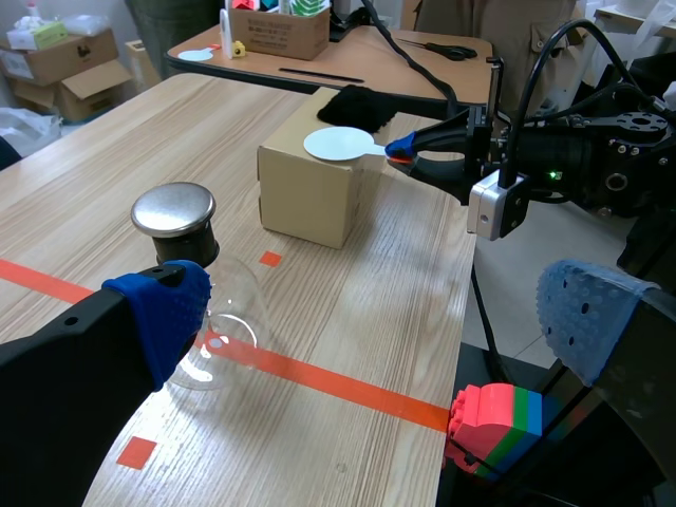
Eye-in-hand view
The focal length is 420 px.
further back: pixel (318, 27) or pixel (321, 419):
pixel (318, 27)
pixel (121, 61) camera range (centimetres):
215
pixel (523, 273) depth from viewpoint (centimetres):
152
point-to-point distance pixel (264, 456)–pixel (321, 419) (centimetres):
5
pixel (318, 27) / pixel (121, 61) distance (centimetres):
178
